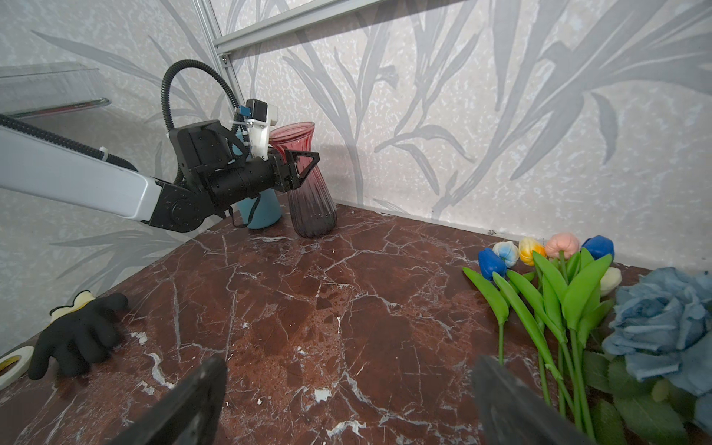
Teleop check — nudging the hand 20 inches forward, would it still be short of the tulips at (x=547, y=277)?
no

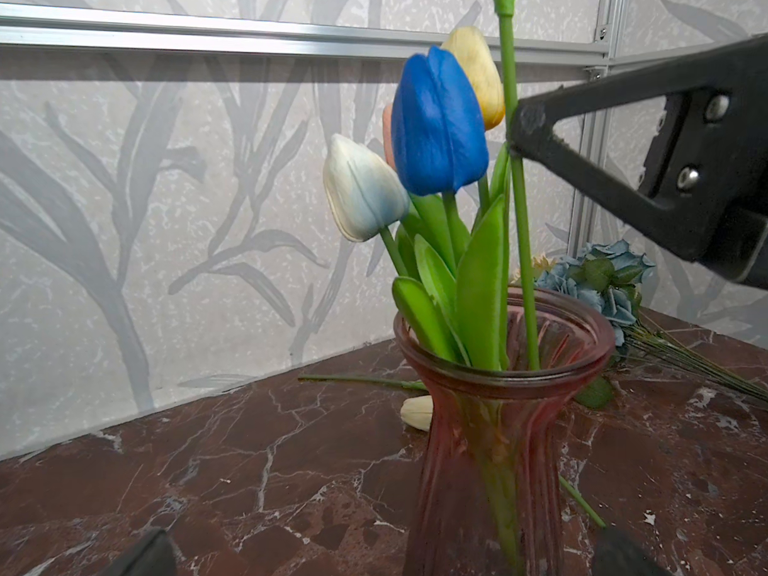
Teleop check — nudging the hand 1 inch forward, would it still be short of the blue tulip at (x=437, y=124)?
yes

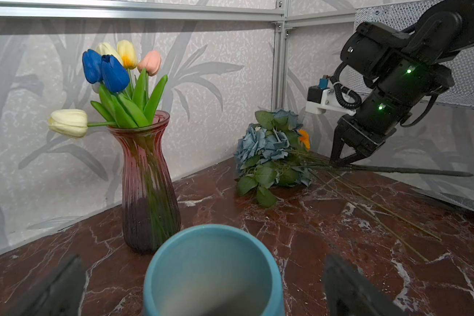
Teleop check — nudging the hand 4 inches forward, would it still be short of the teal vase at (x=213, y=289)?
no

